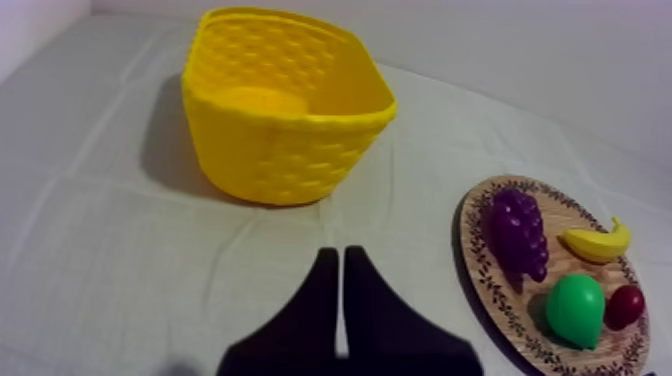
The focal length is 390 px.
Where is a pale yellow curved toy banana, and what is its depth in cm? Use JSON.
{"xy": [596, 246], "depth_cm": 42.8}
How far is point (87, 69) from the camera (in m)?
0.461
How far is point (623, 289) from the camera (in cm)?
36.8
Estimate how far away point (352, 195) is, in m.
0.424
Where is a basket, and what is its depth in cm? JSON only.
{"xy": [276, 81], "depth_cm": 49.6}
